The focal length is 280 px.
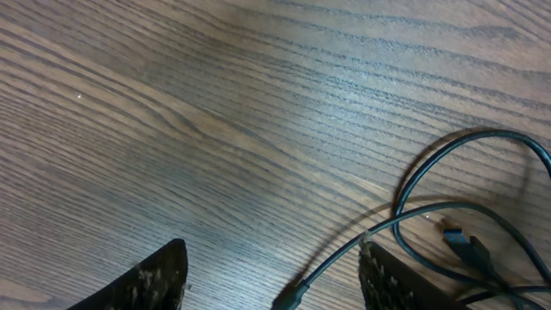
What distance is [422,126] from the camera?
0.18 metres

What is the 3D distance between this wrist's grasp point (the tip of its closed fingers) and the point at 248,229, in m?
0.10

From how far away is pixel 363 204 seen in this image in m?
0.19

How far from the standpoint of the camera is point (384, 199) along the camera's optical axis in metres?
0.19

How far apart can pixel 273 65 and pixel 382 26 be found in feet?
0.23

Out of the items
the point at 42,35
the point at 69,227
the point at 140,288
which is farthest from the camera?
the point at 69,227

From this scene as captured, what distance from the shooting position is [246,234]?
0.19 m

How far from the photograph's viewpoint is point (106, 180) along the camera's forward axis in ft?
0.58

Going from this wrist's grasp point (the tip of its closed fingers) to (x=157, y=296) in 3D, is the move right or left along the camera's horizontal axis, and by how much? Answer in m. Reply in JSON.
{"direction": "left", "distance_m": 0.031}

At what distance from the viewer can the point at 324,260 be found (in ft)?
0.64

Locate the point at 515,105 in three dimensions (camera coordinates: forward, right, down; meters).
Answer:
(0.176, 0.152, -0.032)

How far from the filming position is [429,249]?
7.68 inches

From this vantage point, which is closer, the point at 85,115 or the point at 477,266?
the point at 85,115

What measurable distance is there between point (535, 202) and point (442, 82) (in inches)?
4.33

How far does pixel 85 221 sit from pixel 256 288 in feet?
0.41

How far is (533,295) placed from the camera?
206 mm

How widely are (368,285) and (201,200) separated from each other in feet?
0.41

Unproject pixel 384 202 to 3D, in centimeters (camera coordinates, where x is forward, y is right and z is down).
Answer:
(18.7, 7.3, 3.2)

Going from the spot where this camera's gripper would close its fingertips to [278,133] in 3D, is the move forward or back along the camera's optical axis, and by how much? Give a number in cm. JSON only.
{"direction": "forward", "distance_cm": 8.0}

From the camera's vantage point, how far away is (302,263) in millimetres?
195

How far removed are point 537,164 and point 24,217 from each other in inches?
13.44

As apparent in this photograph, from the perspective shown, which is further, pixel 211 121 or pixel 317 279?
pixel 317 279

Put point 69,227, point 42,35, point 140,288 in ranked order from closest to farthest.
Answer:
point 140,288 → point 42,35 → point 69,227

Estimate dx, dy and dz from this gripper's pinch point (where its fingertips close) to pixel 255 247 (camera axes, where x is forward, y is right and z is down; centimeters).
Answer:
(9.6, -1.3, 2.9)

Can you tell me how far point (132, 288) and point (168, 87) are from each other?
0.431 ft

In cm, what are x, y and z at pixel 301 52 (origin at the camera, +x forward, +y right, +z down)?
(16.6, 1.5, -6.1)

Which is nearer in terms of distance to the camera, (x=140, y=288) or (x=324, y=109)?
(x=140, y=288)
